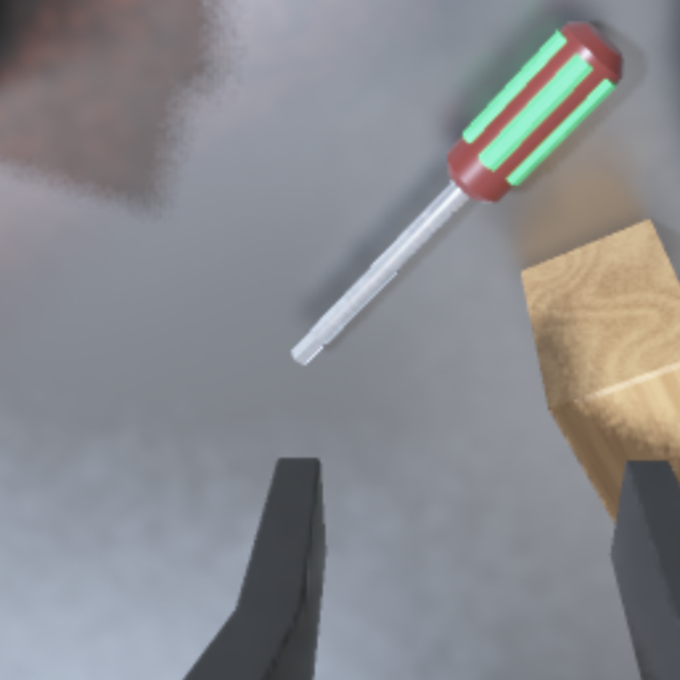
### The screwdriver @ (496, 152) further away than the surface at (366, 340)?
No

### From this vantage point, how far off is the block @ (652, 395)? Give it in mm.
It's 195 millimetres away.

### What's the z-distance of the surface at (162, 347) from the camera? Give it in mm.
About 267 millimetres.

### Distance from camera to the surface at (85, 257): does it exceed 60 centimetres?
No

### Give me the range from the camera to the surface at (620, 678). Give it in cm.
I'd say 36.2 centimetres.

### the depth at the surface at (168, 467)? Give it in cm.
It's about 29.9 centimetres away.

